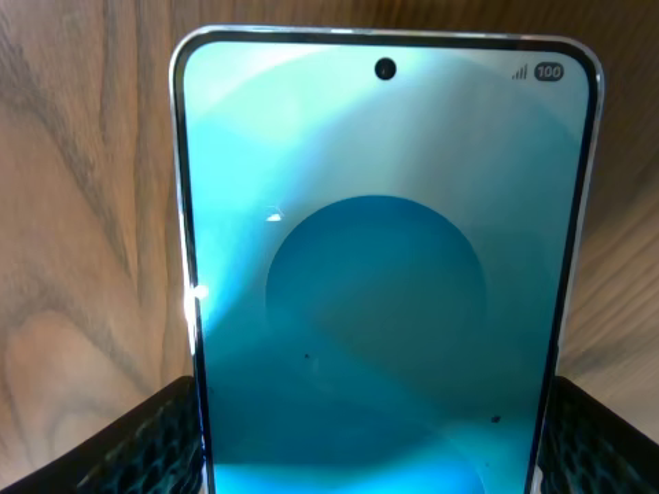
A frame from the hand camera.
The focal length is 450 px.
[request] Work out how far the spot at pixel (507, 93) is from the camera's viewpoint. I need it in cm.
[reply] 7 cm
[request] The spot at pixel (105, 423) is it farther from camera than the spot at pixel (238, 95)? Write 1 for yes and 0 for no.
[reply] 1
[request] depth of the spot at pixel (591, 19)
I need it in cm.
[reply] 11 cm
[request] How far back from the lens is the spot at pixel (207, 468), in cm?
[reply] 9 cm
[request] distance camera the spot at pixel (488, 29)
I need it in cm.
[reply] 12 cm
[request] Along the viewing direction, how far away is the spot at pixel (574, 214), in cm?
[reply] 7 cm
